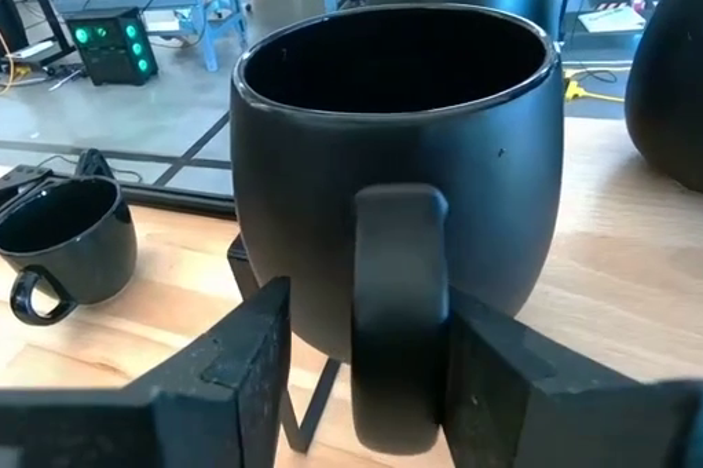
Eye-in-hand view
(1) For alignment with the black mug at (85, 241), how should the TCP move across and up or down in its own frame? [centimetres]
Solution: Move 19.8 cm left and 9.0 cm down.
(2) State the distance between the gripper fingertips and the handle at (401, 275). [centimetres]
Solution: Distance is 2.5 cm.
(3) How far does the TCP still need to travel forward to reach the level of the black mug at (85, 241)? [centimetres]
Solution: Looks like 24.1 cm.
